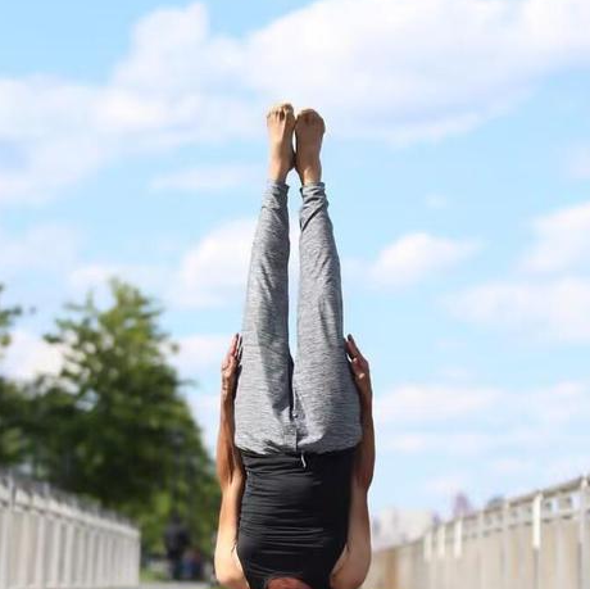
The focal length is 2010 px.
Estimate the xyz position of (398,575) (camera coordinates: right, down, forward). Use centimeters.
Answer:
(291, 793, 5670)

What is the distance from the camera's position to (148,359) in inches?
2735

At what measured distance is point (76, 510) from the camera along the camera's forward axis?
3024cm

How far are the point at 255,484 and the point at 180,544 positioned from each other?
64515 mm

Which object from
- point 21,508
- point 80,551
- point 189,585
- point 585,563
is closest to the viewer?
point 585,563

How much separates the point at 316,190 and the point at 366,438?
1203 mm

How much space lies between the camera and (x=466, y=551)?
33.3 meters

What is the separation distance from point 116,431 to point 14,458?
3491 mm

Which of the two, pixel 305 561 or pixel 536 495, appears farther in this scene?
pixel 536 495

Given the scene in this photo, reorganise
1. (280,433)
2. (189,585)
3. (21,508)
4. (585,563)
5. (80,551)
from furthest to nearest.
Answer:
(189,585), (80,551), (21,508), (585,563), (280,433)

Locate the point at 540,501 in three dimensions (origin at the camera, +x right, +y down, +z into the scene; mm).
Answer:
(2844, 2390, 23277)

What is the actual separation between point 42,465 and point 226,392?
59009 mm

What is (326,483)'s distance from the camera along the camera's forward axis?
8935 millimetres

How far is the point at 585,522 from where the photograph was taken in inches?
772

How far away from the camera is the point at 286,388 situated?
8992 mm

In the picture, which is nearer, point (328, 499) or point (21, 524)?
point (328, 499)

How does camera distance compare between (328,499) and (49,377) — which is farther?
(49,377)

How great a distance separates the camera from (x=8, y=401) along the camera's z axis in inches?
2554

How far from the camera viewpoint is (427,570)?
4253cm

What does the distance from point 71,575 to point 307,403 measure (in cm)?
2064

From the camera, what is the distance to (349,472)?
29.6 ft

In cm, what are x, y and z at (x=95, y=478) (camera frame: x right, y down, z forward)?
(-672, 618, 6774)

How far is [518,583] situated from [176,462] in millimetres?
43579
